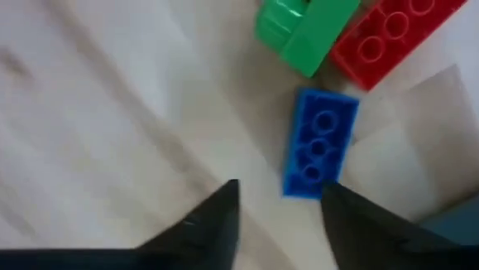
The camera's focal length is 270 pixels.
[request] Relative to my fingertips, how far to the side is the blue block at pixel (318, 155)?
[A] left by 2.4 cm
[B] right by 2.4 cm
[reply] B
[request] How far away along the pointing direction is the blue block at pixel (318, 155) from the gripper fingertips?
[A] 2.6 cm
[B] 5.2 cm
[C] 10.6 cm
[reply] B
